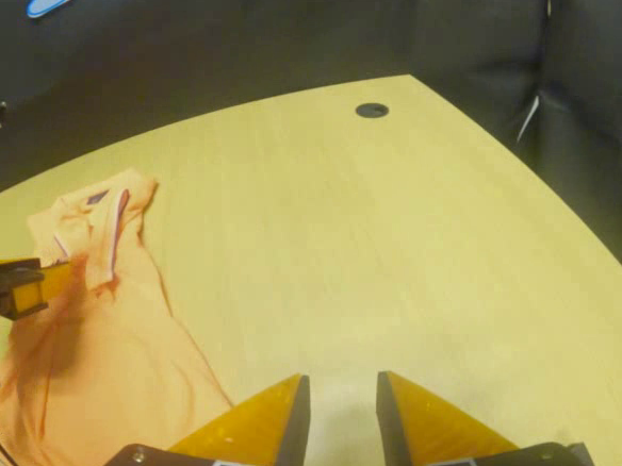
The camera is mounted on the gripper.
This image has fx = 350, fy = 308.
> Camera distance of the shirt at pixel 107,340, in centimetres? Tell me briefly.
Depth: 27.7 cm.
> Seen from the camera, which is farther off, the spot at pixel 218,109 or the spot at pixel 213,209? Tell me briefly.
The spot at pixel 218,109.
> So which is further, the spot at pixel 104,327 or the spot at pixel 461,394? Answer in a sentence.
It's the spot at pixel 104,327.
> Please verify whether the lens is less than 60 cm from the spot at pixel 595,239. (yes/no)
Yes.
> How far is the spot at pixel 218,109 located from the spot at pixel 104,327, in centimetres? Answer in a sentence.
It comes to 51.5 cm.
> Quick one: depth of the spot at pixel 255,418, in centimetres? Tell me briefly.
Approximately 10.5 cm.
